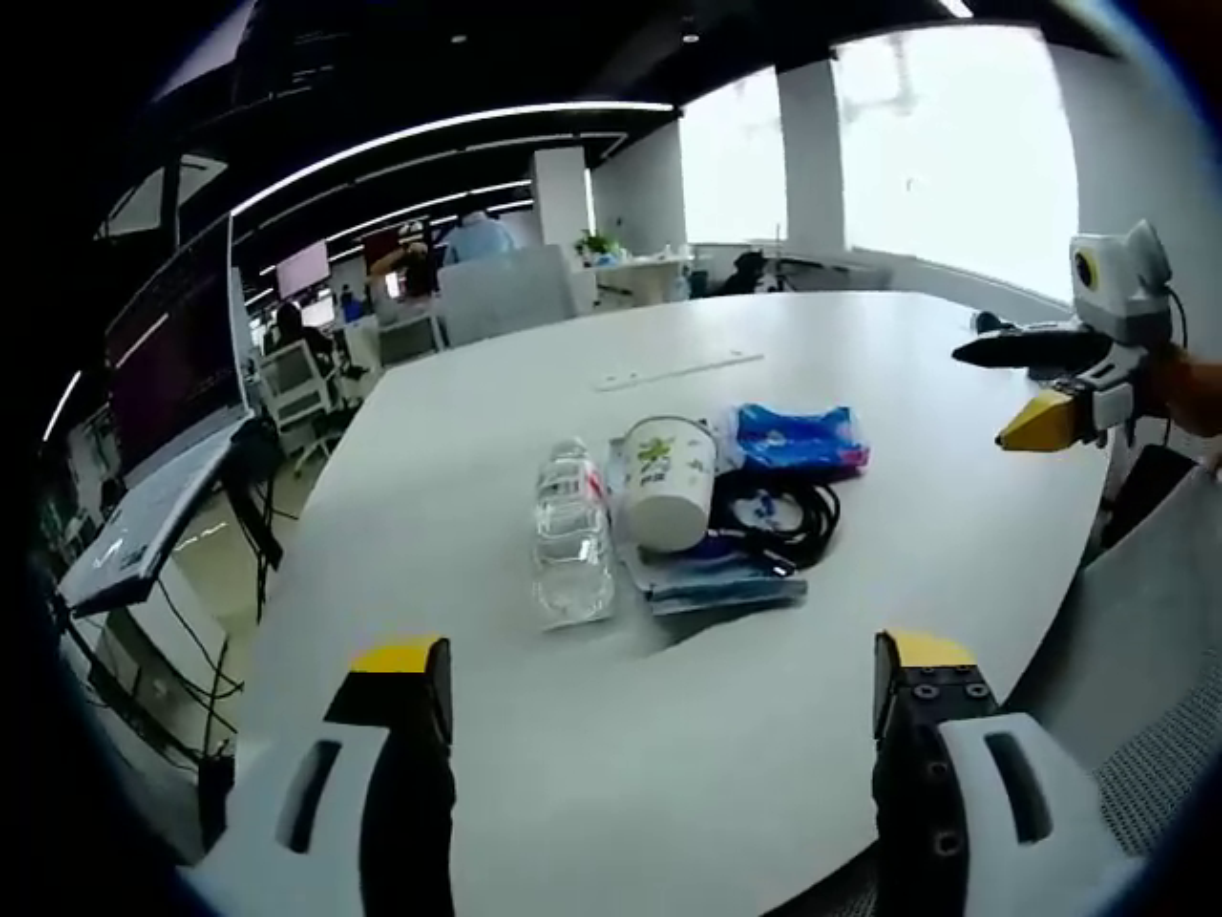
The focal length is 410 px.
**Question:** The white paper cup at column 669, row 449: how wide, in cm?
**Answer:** 5.5

